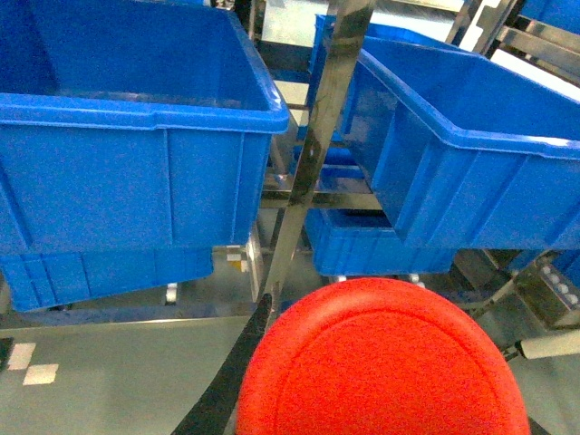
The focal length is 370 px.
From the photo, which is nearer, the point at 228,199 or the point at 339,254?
the point at 228,199

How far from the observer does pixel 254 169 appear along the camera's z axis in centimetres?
36.4

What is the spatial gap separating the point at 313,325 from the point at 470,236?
0.465m

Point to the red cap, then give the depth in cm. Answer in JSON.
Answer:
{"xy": [385, 363], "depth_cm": 7.4}

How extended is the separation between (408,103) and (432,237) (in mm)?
170

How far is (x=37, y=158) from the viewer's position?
0.989 ft

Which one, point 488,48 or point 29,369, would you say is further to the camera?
point 488,48

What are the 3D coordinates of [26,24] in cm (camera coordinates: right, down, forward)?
(-42.8, -32.2, 58.3)

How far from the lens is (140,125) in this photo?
0.955ft

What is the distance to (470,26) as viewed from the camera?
117.7cm

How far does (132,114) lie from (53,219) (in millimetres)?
145

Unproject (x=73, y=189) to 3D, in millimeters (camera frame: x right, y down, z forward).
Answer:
(-201, -34, 330)

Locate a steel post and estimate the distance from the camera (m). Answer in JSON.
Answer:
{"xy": [313, 154], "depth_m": 0.507}

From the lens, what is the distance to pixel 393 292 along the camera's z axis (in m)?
0.082

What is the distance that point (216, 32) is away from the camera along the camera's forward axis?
0.675 meters

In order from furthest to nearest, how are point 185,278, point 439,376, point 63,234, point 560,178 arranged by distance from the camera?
point 185,278, point 560,178, point 63,234, point 439,376

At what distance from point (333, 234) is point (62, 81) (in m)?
0.628

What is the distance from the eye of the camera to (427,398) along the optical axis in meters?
0.068

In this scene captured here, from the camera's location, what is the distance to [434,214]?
44.9cm
